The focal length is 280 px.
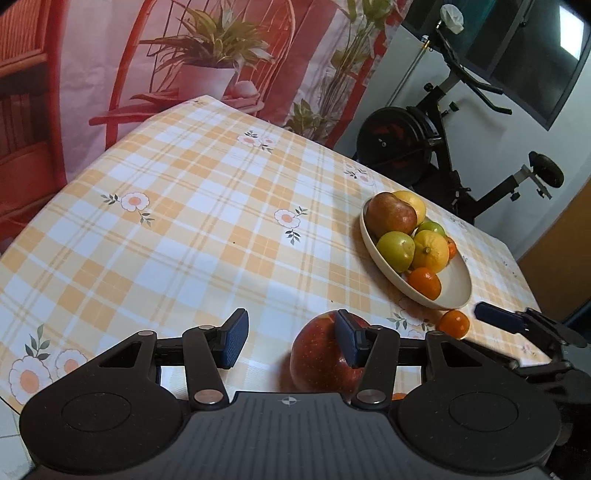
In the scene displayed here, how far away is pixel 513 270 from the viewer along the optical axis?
0.53 meters

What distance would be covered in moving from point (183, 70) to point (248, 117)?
0.18 m

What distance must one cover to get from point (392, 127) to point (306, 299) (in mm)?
1408

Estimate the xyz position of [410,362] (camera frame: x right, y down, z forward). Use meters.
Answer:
(0.047, 0.043, 0.093)

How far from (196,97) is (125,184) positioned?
14.70 inches

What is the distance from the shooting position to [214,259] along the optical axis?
23.8 cm

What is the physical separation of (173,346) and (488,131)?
1710mm

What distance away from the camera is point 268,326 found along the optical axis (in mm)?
214

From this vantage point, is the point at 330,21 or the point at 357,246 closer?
the point at 357,246

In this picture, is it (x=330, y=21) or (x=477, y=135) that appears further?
(x=477, y=135)

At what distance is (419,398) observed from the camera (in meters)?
0.06

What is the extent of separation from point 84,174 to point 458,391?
0.36 metres

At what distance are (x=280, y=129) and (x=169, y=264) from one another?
381 mm

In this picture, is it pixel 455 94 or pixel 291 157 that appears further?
pixel 455 94

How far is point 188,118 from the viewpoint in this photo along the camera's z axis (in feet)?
1.32

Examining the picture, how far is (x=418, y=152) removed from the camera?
1.26 meters

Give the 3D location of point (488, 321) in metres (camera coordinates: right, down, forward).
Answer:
(0.193, 0.069, 0.210)

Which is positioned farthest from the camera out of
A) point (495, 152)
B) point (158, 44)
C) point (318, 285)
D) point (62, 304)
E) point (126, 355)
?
point (495, 152)

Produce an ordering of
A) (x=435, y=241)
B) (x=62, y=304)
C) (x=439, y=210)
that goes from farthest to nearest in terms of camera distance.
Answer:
(x=439, y=210) > (x=435, y=241) > (x=62, y=304)

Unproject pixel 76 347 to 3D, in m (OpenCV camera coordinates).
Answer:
(-0.147, 0.067, 0.140)

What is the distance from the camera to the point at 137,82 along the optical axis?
0.39 meters

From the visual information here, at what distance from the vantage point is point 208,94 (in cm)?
53.1

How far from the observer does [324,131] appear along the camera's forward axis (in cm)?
98.1
